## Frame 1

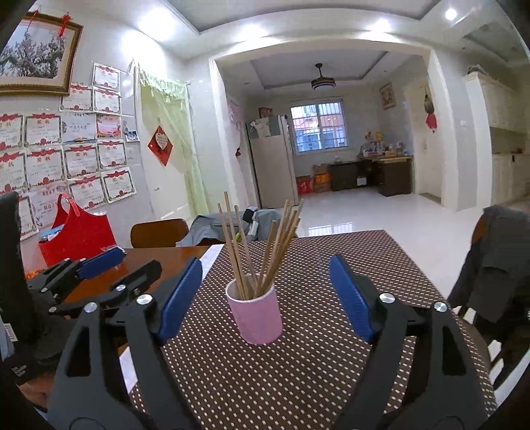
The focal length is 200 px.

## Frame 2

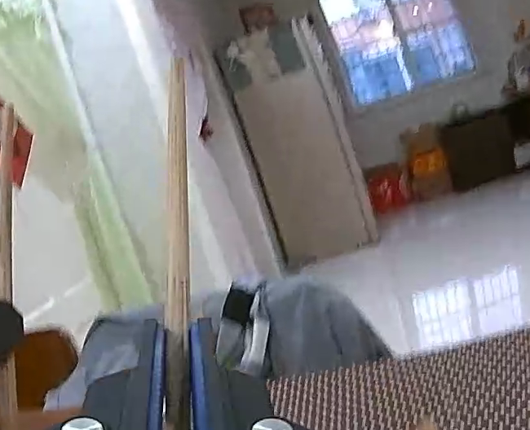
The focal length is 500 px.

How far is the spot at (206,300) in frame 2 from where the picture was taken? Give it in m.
The spot at (206,300) in frame 2 sits about 0.76 metres away.
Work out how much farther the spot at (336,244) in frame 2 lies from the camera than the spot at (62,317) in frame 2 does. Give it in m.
The spot at (336,244) in frame 2 sits 1.86 metres further back.
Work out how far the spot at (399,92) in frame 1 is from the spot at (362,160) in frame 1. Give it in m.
Around 1.74 metres.
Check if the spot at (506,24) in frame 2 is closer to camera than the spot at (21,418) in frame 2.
no
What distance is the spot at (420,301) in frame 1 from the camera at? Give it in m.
0.28 metres, roughly.
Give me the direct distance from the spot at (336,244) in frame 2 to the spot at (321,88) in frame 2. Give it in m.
That's roughly 1.13 metres.
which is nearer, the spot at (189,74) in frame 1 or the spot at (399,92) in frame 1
The spot at (189,74) in frame 1 is closer to the camera.
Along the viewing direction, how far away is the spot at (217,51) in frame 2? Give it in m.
It's 3.57 metres away.
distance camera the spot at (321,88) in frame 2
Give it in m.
3.49 metres.
